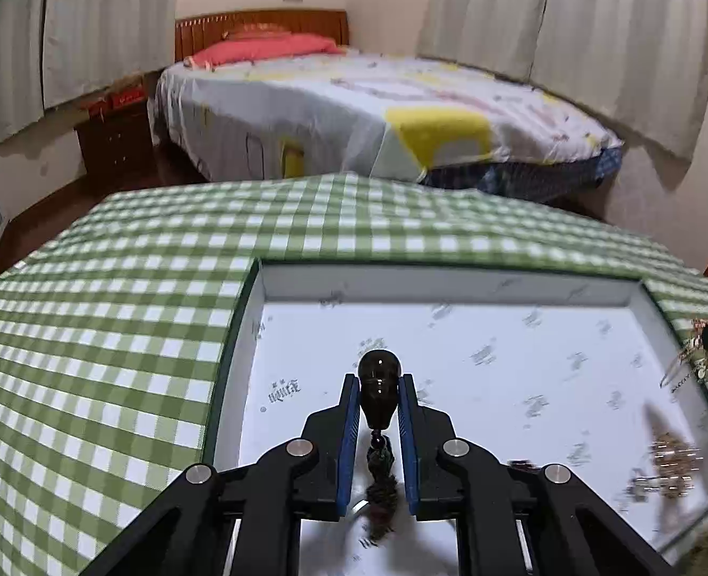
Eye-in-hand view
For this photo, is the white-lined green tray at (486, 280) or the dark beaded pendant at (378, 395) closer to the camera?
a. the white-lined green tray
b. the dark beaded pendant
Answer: b.
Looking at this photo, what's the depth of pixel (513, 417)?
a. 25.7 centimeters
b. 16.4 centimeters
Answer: b.
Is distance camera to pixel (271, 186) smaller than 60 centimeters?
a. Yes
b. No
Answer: a.
